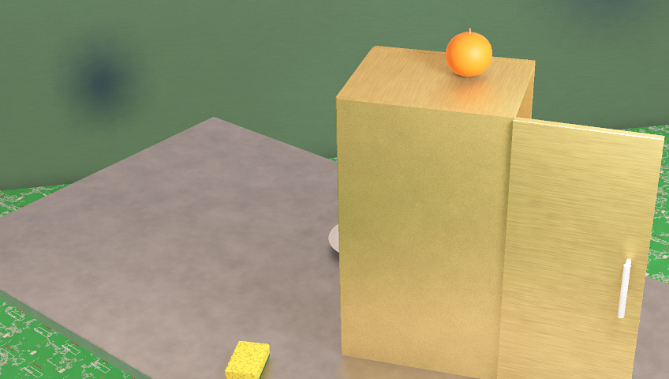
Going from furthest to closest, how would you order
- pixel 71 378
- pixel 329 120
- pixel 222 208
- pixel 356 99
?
pixel 329 120 > pixel 71 378 > pixel 222 208 > pixel 356 99

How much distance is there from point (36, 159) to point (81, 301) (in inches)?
94.02

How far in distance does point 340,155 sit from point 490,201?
10.60 inches

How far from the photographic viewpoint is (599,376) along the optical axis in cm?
194.8

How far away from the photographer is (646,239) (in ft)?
5.881

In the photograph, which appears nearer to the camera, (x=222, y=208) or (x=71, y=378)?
(x=222, y=208)

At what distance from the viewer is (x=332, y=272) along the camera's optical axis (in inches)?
93.41

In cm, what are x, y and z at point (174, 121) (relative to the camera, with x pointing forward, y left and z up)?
(458.0, 66.2, 28.0)

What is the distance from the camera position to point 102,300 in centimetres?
230.0

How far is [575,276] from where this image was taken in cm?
187.0

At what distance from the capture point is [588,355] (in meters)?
1.936

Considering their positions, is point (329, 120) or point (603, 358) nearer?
point (603, 358)

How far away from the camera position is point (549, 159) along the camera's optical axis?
1786mm

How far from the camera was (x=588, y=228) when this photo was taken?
1819mm

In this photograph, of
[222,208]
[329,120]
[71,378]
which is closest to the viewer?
[222,208]

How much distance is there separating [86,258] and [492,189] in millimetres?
1018

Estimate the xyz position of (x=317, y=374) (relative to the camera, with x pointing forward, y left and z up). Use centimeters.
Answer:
(207.0, 3.2, -34.7)

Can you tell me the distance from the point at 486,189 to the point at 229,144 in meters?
1.201

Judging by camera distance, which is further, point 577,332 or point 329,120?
point 329,120

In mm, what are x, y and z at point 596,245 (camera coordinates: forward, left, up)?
(1830, -433, -93)

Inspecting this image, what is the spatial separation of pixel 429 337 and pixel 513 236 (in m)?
0.285

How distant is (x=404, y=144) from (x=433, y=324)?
367 millimetres

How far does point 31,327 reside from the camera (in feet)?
12.270
